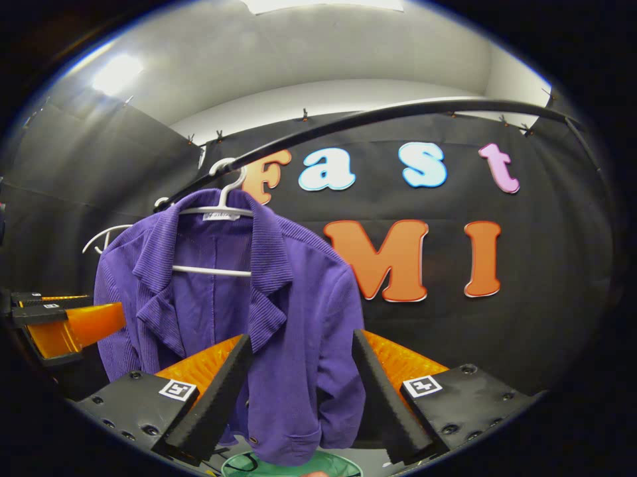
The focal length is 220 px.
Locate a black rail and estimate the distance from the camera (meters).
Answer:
(376,116), 0.190 meters

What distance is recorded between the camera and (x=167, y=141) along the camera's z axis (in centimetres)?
91.1

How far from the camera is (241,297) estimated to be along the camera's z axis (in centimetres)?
30.4

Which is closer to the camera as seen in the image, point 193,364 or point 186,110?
point 193,364

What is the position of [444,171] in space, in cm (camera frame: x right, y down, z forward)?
(52.6, -31.3, 72.5)

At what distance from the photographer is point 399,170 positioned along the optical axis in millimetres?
780

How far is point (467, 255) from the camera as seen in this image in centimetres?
63.3

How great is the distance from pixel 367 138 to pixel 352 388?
1.01 metres

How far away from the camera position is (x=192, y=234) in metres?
0.30

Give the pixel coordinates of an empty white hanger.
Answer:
(105,237)

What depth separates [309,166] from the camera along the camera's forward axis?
903 mm

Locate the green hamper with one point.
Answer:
[290, 466]

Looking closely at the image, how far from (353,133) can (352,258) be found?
663 millimetres

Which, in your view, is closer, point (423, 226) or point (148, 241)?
point (148, 241)

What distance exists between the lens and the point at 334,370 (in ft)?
0.88

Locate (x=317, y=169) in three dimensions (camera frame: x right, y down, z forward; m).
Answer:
(0.000, -0.344, 0.887)

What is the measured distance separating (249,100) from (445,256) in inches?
85.38

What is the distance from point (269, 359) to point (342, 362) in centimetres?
11.0

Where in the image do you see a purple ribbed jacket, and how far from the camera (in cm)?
(297,318), 27.5 cm

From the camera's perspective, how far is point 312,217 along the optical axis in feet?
2.74

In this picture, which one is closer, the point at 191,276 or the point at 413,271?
the point at 191,276
